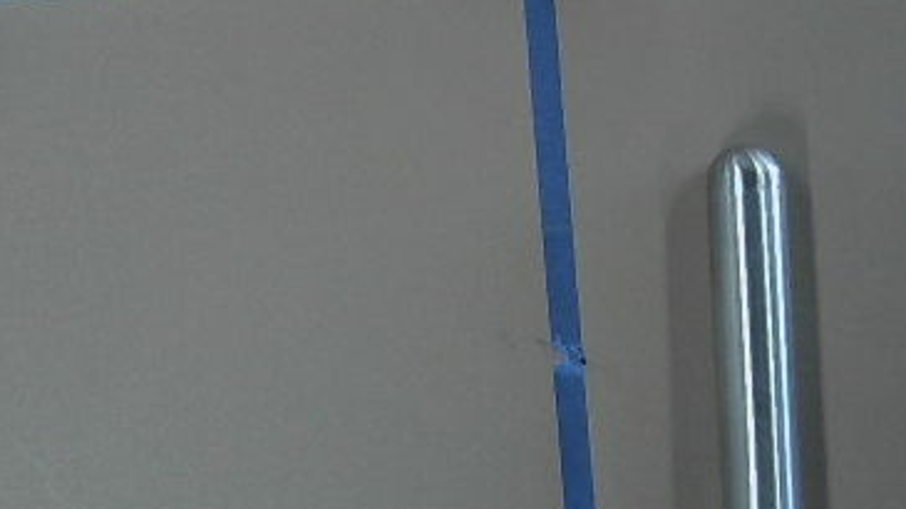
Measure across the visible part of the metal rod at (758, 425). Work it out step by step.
Real span ≈ 2.3 cm
Edges: (723, 427), (797, 424)
Span in pixels = √((797 − 723)² + (427 − 424)²) = 74 px
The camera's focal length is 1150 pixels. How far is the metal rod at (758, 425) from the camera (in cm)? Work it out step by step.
Depth = focal length × real span / span in pixels = 1150 × 2.3 / 74 = 35.7 cm
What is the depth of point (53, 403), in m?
0.38
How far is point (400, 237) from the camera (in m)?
0.37
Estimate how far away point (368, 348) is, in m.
0.38
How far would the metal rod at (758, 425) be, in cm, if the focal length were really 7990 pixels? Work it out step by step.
Depth = focal length × real span / span in pixels = 7990 × 2.3 / 74 = 248.3 cm
